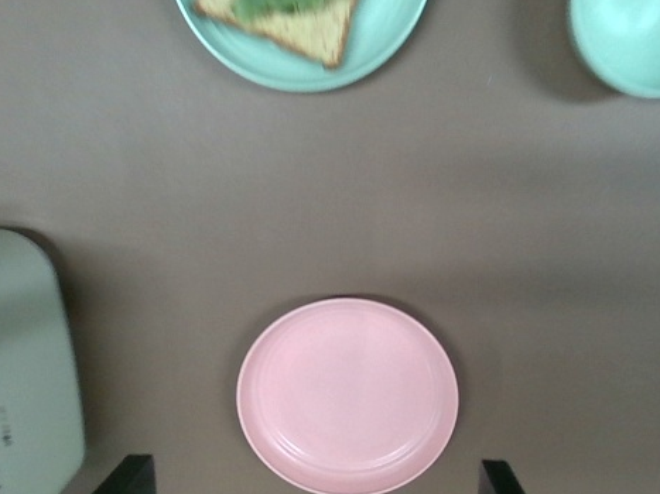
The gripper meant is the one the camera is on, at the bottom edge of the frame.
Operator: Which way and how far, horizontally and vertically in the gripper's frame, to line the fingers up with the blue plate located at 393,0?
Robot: Right: 41 mm; up: 253 mm
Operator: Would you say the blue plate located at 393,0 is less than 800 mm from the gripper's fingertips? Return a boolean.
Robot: True
